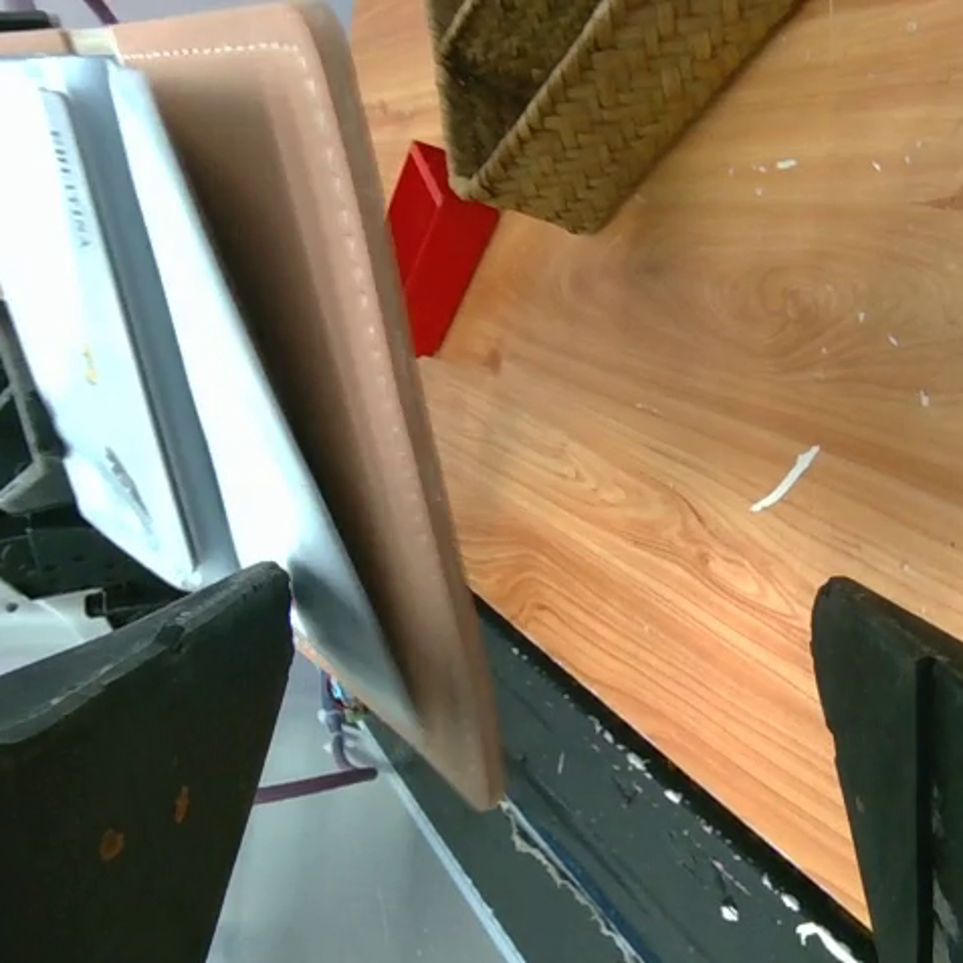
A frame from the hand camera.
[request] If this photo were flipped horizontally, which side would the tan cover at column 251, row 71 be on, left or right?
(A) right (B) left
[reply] (A)
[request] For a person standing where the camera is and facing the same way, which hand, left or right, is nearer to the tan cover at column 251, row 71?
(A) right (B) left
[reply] (B)
